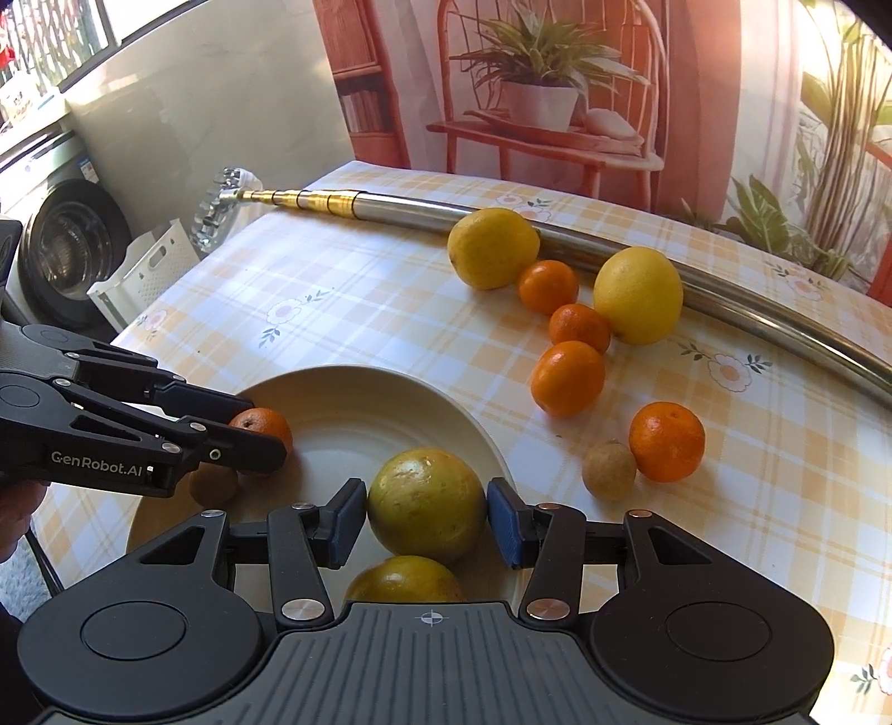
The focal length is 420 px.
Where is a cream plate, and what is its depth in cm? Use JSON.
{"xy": [351, 416], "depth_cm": 21.9}
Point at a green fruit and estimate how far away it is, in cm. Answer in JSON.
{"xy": [425, 497], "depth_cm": 12.5}
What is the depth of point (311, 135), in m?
1.05
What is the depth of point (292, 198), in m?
0.43
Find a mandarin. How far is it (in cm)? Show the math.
Location: (568, 376)
Edges: (543, 410), (592, 348)
Span in pixels = sqrt((592 - 543)^2 + (410 - 348)^2) = 79 px
Real span ≈ 3.9 cm
Distance from the camera = focal length * real span / span in pixels = 420 * 3.9 / 79 = 20.7 cm
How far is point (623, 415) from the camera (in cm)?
20.4
